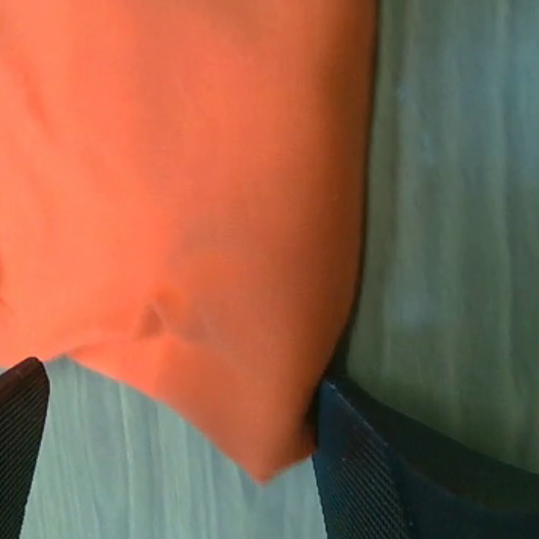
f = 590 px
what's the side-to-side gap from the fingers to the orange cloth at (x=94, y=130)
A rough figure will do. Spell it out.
left twenty-two millimetres
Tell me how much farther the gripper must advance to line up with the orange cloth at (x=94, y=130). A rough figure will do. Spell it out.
fifty-seven millimetres
